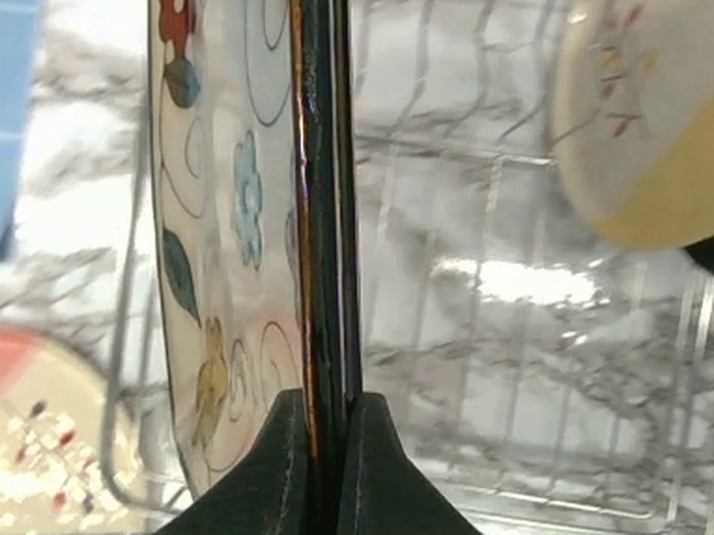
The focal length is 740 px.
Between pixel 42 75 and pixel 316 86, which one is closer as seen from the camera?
pixel 316 86

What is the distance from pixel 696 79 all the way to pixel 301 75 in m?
0.274

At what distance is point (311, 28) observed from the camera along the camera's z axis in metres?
0.104

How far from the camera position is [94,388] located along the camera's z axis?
1.539 ft

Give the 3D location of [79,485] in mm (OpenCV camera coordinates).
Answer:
(-179, 140, 466)

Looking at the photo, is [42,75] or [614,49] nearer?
[614,49]

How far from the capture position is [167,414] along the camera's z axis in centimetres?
46.9

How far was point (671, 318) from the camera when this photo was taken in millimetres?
431

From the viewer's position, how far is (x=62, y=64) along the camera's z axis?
48.4 centimetres

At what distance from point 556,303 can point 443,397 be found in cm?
8.8

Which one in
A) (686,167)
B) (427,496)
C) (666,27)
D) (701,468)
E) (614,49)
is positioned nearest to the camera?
(427,496)

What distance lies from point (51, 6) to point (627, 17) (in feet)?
1.163

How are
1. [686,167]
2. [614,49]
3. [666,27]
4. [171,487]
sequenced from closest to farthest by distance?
[686,167], [666,27], [614,49], [171,487]

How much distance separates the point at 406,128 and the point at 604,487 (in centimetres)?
24.9

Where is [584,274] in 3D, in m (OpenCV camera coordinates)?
(0.136, 0.004, 0.439)

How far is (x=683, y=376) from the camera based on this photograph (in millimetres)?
430

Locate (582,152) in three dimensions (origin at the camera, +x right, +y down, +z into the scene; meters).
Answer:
(0.121, -0.061, 0.396)

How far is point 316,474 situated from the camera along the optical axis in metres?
0.099

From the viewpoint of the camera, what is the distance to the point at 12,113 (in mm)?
486

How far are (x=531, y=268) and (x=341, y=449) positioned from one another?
35.2cm

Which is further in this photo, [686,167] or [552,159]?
[552,159]

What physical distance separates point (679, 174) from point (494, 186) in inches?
5.37

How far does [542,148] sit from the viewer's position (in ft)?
1.457
